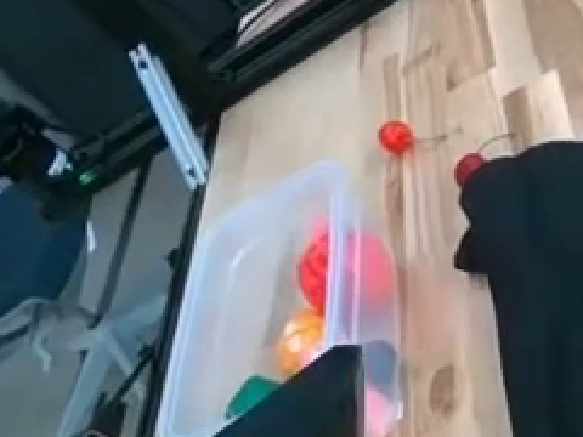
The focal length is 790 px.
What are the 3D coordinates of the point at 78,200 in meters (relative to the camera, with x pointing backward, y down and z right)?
(-1.008, -0.021, -0.249)

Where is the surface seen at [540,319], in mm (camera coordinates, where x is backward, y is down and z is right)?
(-404, 53, 132)

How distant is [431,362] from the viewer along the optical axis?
457 mm

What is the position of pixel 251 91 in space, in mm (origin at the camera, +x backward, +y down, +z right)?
(-874, -136, -39)

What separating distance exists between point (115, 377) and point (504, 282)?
2.062 metres

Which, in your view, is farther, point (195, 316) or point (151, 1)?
point (151, 1)

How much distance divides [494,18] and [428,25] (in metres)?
0.077

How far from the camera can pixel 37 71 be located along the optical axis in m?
3.330

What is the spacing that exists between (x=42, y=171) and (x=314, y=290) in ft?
1.912

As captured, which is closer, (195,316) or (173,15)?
(195,316)

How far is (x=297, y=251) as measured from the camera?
1.776ft

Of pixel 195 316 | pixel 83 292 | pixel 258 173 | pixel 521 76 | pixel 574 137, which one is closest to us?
pixel 574 137

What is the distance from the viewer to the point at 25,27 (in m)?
3.194

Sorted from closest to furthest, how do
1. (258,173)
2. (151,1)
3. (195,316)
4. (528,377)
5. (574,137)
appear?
(528,377), (574,137), (195,316), (258,173), (151,1)

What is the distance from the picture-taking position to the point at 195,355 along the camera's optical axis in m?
0.507

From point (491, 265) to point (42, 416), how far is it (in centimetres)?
239.1

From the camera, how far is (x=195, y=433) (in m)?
0.470

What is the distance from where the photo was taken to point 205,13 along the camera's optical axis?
36.06 inches

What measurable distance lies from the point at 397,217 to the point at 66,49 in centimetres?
289.0

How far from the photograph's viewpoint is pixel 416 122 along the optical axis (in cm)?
62.3

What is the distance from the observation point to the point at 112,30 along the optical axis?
81.7cm

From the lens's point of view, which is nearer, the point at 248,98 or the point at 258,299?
the point at 258,299

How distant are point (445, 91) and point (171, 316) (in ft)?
0.976
